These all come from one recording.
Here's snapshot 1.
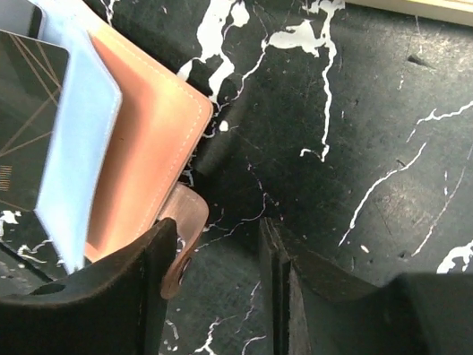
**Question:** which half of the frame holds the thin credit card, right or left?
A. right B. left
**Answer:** B.

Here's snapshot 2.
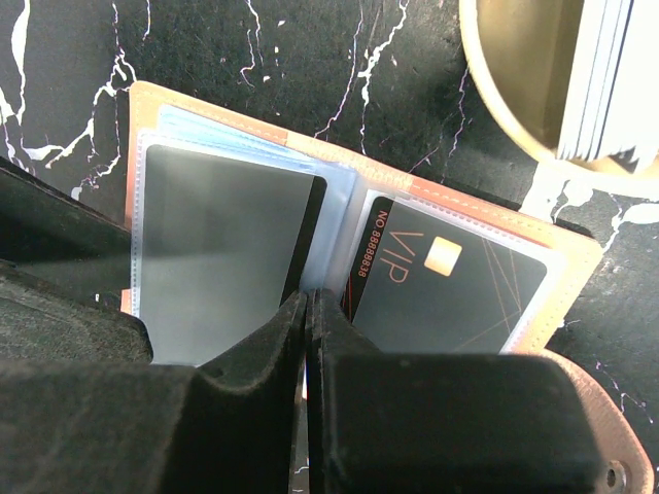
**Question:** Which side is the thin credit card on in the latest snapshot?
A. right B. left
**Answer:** A.

